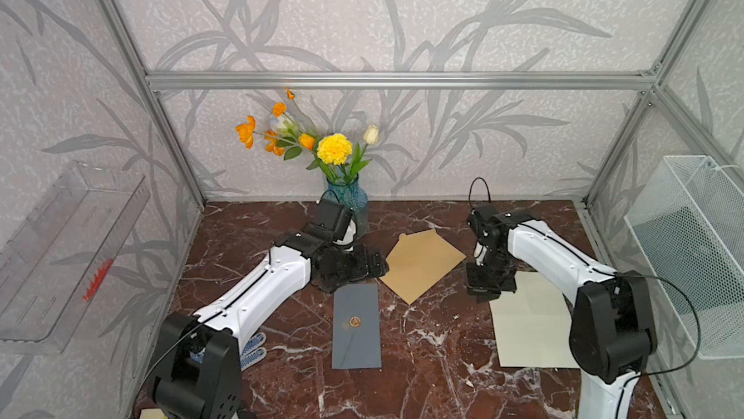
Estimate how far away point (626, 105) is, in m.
1.04
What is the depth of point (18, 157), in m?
0.65
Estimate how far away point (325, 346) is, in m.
0.94
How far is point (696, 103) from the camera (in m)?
0.87
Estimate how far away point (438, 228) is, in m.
1.16
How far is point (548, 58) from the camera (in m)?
0.95
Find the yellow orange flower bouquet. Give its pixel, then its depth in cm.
(285, 133), 102.9 cm
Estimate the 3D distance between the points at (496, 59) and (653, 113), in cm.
42.0
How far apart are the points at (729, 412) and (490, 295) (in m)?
0.50
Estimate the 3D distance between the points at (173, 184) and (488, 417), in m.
0.99
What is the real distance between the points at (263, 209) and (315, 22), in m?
0.55
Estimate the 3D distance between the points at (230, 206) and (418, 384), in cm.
75.5
